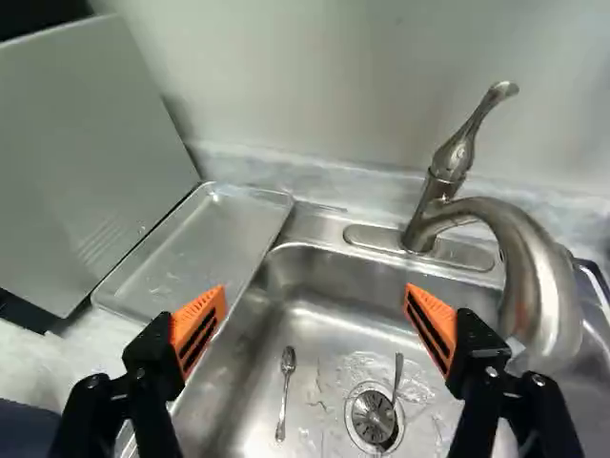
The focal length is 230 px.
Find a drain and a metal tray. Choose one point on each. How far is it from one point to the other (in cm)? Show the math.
Drain: at (376, 424), depth ≈ 43.1 cm
Metal tray: at (214, 239), depth ≈ 45.4 cm
Gap in the image plane ≈ 47.5 cm
Depth gap = 45.4 - 43.1 = 2.3 cm
Distance = √(gap in the image plane² + depth gap²) = √(47.5² + 2.3²) = 47.6 cm
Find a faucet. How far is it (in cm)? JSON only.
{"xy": [538, 312], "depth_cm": 15.5}
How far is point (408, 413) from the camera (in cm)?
43.8
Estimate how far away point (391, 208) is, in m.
0.47
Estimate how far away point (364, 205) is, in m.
0.48
